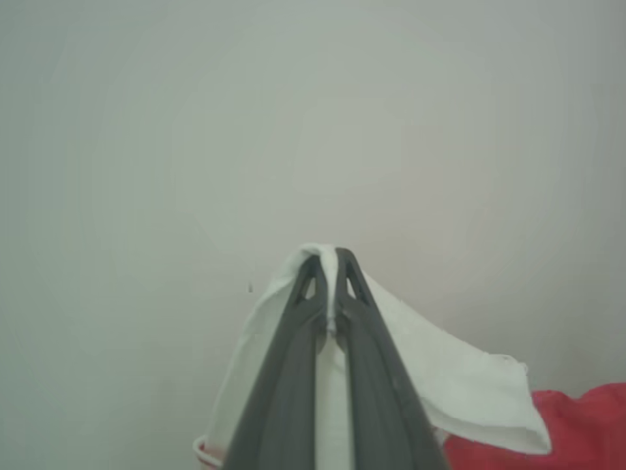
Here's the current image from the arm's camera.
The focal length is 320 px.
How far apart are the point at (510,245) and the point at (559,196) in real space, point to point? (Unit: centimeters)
9.0 centimeters
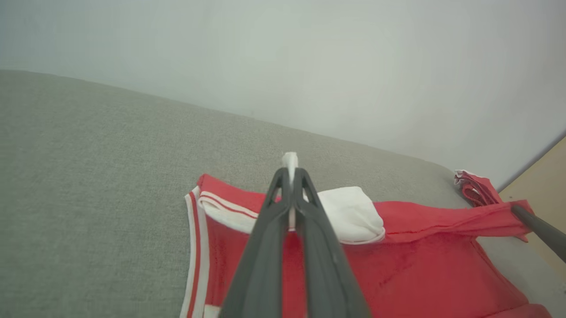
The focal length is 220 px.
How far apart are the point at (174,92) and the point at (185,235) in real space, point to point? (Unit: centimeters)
44.1 centimeters
